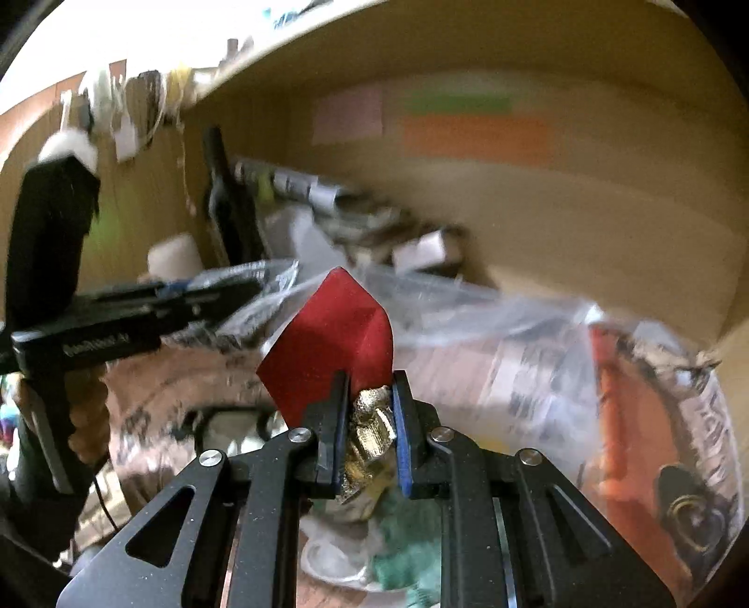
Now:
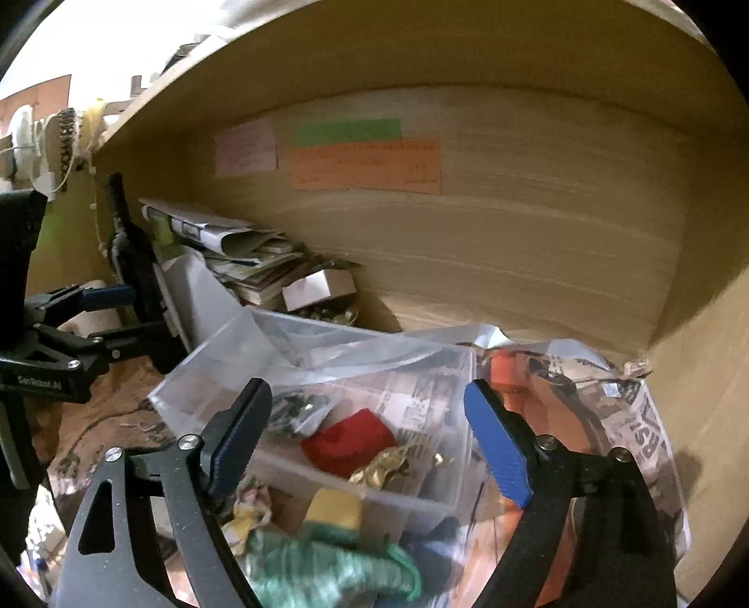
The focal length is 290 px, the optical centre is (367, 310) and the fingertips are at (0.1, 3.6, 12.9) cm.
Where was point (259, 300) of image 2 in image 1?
[370, 259]
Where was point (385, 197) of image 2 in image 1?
[496, 169]
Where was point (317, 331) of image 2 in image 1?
[429, 293]
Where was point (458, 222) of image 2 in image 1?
[563, 198]
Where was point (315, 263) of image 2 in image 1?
[425, 227]
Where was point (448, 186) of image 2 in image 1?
[556, 162]
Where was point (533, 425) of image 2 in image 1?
[623, 403]
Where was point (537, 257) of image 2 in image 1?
[630, 239]
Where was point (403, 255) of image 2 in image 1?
[511, 225]
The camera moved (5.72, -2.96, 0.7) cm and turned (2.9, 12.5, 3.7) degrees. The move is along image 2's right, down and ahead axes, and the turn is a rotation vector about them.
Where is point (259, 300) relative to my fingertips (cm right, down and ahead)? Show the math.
In image 1: (370, 259)
Lens distortion: too large to triangulate
Estimated depth ≈ 35.3 cm
Right of the camera ≈ -13.8 cm
Down from the camera ≈ -1.3 cm
From the fingertips = (right, down, depth) - fingertips = (-13.8, -1.3, 35.3) - (0.1, 3.6, 12.9) = (-13.9, -4.9, 22.4) cm
If I closed now, would that point be between the fingertips? no
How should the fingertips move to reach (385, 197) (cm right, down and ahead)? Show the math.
In image 1: (496, 169)
Lens distortion: too large to triangulate
Estimated depth ≈ 33.2 cm
Right of the camera ≈ 2.2 cm
Down from the camera ≈ -13.6 cm
From the fingertips = (right, down, depth) - fingertips = (2.2, -13.6, 33.2) - (0.1, 3.6, 12.9) = (2.1, -17.2, 20.3) cm
If I closed now, would that point be between the fingertips? no
